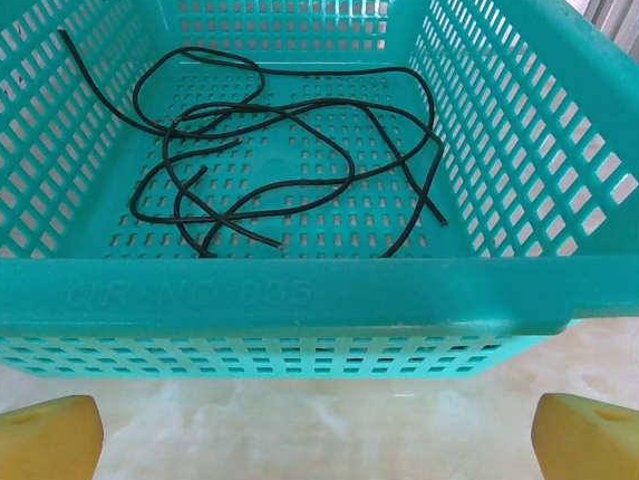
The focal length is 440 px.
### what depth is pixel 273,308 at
7.8cm

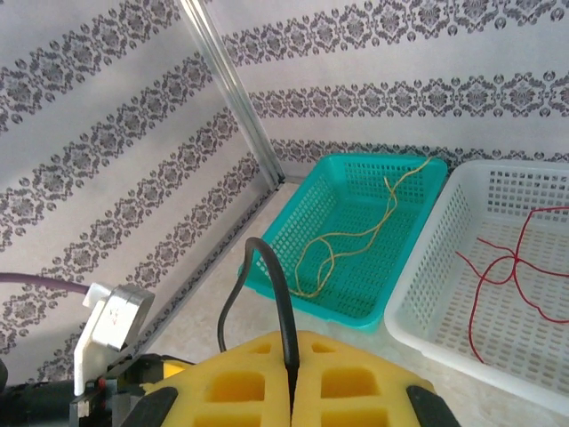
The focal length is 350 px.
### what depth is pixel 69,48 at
57.1cm

